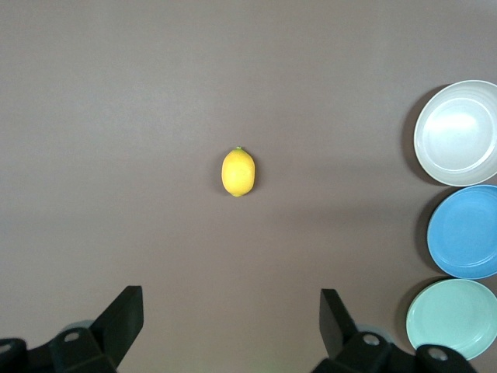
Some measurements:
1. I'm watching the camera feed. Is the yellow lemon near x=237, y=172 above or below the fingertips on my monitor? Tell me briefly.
In the 2D image, the yellow lemon near x=237, y=172 is above the fingertips.
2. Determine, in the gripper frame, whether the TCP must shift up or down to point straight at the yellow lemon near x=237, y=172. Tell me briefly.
Shift up.
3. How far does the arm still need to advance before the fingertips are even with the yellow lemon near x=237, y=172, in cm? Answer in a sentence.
In the pointing direction, the distance still to close between the jaws and the yellow lemon near x=237, y=172 is 38.6 cm.
